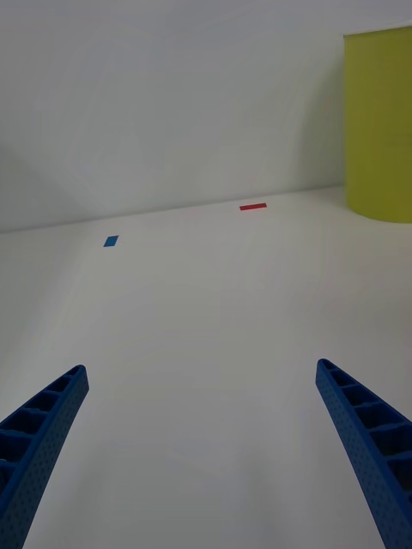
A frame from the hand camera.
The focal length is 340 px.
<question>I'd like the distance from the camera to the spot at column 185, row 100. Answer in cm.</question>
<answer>52.9</answer>
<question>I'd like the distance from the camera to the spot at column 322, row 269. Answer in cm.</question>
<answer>40.3</answer>
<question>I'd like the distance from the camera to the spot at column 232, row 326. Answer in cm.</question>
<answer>34.3</answer>
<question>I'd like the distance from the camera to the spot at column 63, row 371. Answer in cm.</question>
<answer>32.5</answer>
